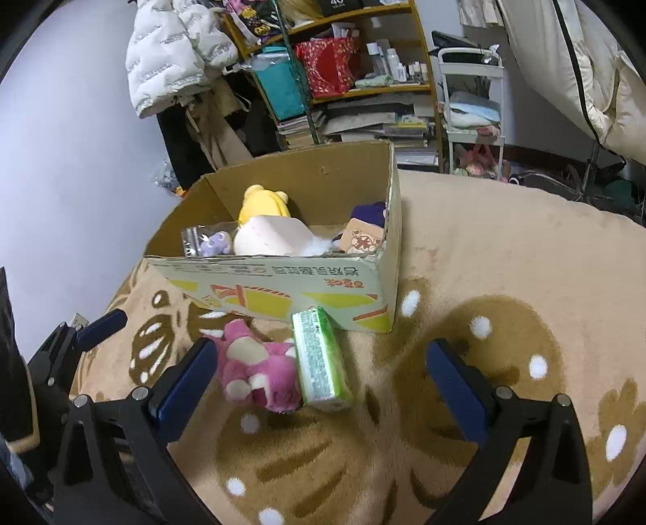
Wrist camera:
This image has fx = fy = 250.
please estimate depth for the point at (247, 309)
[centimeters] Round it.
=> 25 centimeters
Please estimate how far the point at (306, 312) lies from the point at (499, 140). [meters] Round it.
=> 0.78 meters
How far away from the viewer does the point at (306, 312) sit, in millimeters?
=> 194 millimeters
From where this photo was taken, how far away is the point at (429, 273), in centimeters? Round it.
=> 23 centimeters
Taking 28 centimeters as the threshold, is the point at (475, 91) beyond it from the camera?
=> yep
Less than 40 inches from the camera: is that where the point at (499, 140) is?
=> yep
